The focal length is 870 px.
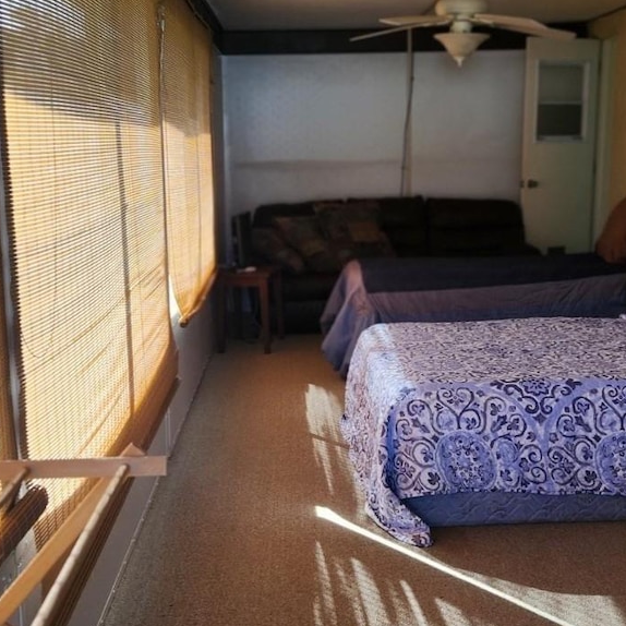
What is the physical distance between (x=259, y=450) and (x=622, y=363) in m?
1.65

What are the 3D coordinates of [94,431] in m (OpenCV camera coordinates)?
(-0.58, 0.31, 2.30)

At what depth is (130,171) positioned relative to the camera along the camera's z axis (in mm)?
2895

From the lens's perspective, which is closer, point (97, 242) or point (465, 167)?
point (97, 242)

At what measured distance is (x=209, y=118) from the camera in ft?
18.4

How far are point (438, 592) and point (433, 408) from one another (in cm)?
62

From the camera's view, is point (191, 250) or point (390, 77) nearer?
point (191, 250)

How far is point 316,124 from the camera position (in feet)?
22.8

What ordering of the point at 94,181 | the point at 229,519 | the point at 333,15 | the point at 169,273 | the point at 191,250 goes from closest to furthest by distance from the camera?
the point at 94,181 → the point at 229,519 → the point at 169,273 → the point at 191,250 → the point at 333,15

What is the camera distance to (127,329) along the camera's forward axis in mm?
2781

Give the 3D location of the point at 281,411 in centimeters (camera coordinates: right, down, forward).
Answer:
(-16, 52, 462)

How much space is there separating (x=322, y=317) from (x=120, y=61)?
3.11 m

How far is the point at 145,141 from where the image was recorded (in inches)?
126

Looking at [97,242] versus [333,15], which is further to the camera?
[333,15]

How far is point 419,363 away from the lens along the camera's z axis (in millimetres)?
3345

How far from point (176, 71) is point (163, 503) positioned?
1.94 m

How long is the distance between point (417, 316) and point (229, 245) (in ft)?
8.23

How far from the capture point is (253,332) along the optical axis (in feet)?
21.4

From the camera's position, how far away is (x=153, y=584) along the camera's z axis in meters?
2.80

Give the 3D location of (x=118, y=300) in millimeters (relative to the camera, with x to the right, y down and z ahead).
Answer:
(-593, -38, 2654)

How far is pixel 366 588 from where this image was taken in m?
2.76

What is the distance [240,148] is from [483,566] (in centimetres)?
472

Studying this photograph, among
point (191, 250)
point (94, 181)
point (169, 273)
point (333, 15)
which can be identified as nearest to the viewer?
point (94, 181)
